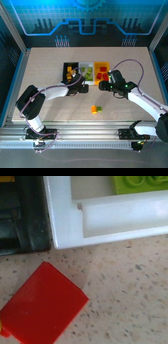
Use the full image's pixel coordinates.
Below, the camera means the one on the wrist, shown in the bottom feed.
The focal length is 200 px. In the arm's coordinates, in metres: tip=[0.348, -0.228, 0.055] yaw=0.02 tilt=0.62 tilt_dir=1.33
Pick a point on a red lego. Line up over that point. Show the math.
Red lego: at (43, 308)
Where the gripper would land: (87, 313)
Gap right in the image ≈ -0.022 m
Gap up in the image ≈ 0.003 m
Image right, in the arm's axes = (cos(yaw), sin(yaw)) = (cos(0.02), sin(0.02)) = (1.000, 0.020)
Image up, in the arm's axes = (-sin(yaw), cos(yaw)) = (-0.020, 1.000)
Move = gap right · image right + gap up · image up = -0.022 · (1.000, 0.020) + 0.003 · (-0.020, 1.000) = (-0.022, 0.003) m
New position = tip + move = (0.348, -0.228) + (-0.022, 0.003) = (0.326, -0.225) m
Length of the move = √((-0.022)² + 0.003²) = 0.022 m
Lined up before moving (within 0.02 m)? 0.022 ≥ 0.02, so no
